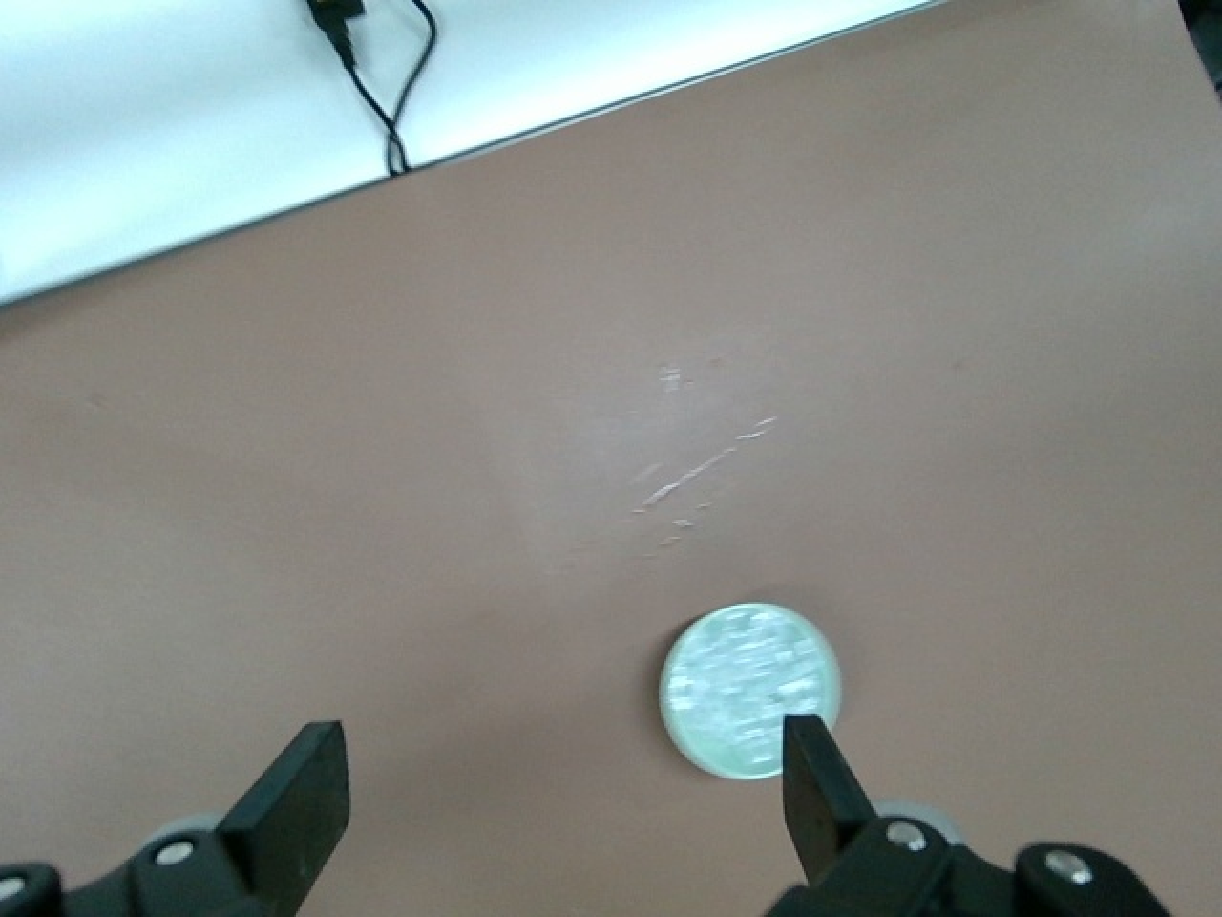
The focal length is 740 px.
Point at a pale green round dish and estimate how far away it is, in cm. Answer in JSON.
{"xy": [753, 663], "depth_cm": 59.5}
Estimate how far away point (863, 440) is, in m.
0.652
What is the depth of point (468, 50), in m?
0.610
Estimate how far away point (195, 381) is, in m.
0.612
